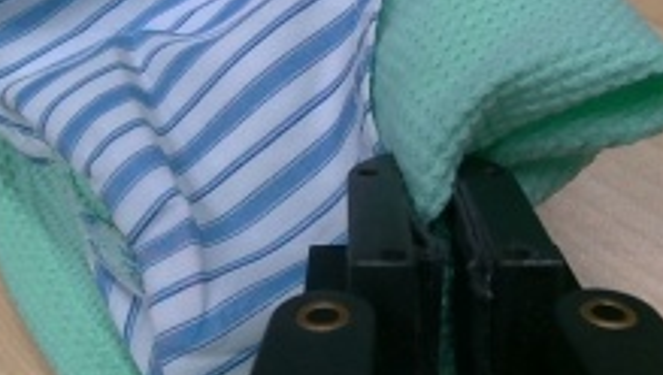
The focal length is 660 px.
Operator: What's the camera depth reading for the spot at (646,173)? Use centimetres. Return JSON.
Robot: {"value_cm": 14.5}
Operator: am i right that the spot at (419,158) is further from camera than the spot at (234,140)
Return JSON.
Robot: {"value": false}
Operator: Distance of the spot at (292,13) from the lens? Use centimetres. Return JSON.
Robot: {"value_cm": 13.5}
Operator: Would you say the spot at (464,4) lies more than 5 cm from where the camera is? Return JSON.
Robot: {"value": true}
